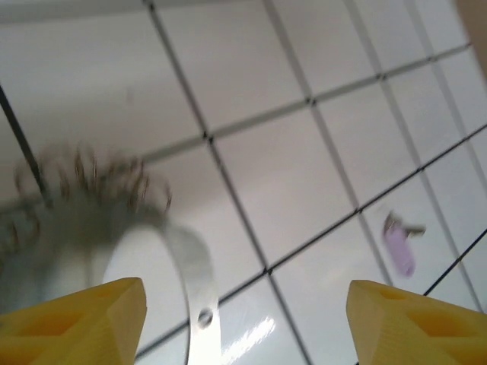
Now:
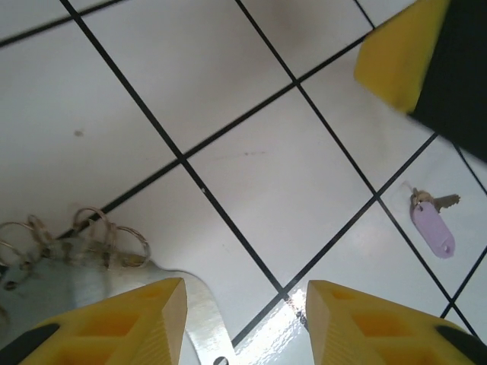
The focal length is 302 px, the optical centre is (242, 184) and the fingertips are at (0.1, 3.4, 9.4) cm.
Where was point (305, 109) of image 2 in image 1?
[312, 128]
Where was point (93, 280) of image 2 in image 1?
[118, 219]
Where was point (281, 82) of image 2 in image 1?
[294, 95]
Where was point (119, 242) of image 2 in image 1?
[146, 193]
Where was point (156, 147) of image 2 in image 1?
[186, 120]
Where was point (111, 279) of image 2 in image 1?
[133, 222]
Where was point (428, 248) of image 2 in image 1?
[393, 265]
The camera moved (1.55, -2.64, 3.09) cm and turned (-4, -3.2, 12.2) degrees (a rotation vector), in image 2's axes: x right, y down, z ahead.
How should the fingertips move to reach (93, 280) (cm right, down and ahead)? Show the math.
Match in image 1: (118, 219)
Lens distortion: small
Without the rotation = (118, 219) rotated by (4, 3.2, -12.2) degrees = (146, 220)
Disparity in y = 220 - 280 = -60 px
Pixels from centre = 220 - 184 = 36 px
Depth = (focal length × move down - pixels from centre × move ahead) / disparity = (302 × (-2.64) - 36 × 3.09) / (-60) = (-797.28 - 111.24) / (-60) = -908.52 / (-60) = 15.1 cm
Right of the camera = (x - centre x) × depth / focal length = (93 - 242) × 15.1 / 302 = -7.5 cm
Down from the camera = (y - centre y) × depth / focal length = (280 - 184) × 15.1 / 302 = 4.8 cm
From the fingertips = (right, down, depth) - fingertips = (-7.5, 4.8, 15.1) - (0.1, 3.4, 9.4) = (-7.6, 1.4, 5.7) cm
Is that point where the fingertips would close? no
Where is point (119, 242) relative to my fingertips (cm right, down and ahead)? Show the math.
Match in image 1: (146, 193)
Lens distortion: small
Without the rotation = (146, 193) rotated by (4, 3.2, -12.2) degrees = (166, 190)
Disparity in y = 190 - 242 = -52 px
Pixels from centre = 190 - 184 = 6 px
Depth = (focal length × move down - pixels from centre × move ahead) / disparity = (302 × (-2.64) - 6 × 3.09) / (-52) = (-797.28 - 18.54) / (-52) = -815.82 / (-52) = 15.7 cm
Right of the camera = (x - centre x) × depth / focal length = (119 - 242) × 15.7 / 302 = -6.4 cm
Down from the camera = (y - centre y) × depth / focal length = (242 - 184) × 15.7 / 302 = 3.0 cm
From the fingertips = (right, down, depth) - fingertips = (-6.4, 3.0, 15.7) - (0.1, 3.4, 9.4) = (-6.5, -0.4, 6.3) cm
Is that point where the fingertips would close? no
